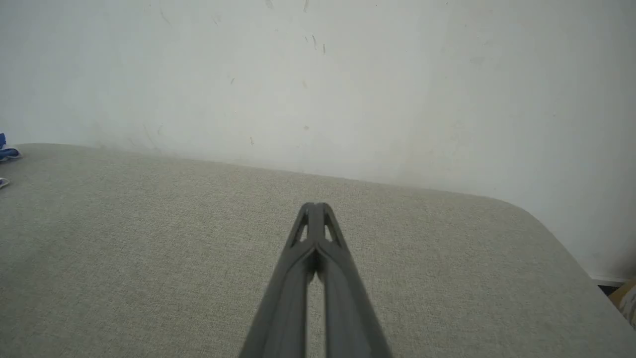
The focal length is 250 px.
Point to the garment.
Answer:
[4, 152]

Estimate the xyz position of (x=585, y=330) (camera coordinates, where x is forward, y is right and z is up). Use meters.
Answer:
(0.233, 0.278, -0.157)

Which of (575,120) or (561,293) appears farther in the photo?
(575,120)

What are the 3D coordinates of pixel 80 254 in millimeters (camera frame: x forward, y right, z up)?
(250, -251, -81)

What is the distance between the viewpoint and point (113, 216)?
11.83 inches

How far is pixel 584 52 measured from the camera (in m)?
0.372

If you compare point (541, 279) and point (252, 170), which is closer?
point (541, 279)

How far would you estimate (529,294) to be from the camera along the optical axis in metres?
0.263

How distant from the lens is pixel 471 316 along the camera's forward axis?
0.235 m

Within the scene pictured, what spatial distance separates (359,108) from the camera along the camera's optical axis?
48.9 centimetres

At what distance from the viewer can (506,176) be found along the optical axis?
1.727 ft

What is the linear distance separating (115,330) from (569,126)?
0.728 m

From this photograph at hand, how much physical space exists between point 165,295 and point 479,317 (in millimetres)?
303

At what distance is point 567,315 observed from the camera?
0.805 feet

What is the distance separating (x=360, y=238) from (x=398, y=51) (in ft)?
1.070

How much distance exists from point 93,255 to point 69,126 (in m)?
0.605

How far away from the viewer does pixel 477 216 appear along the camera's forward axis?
0.384m

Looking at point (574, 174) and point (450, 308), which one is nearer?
point (450, 308)
